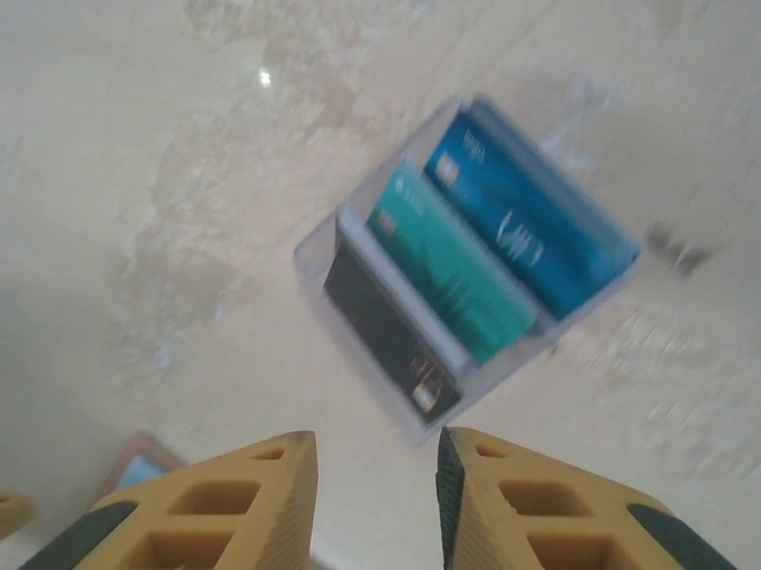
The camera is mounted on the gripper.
Left or right: which way must the jaws travel to line up with the thin credit card seen at (460,279)? Use a full sentence.
The lateral correction needed for the thin credit card seen at (460,279) is to the right.
Along the tool's pointing axis, how far past the tip is the thin credit card seen at (460,279) (centimeters)? Use a full sentence.
In the gripper's forward direction, the gap from the tips to the thin credit card seen at (460,279) measures 10.2 centimetres.
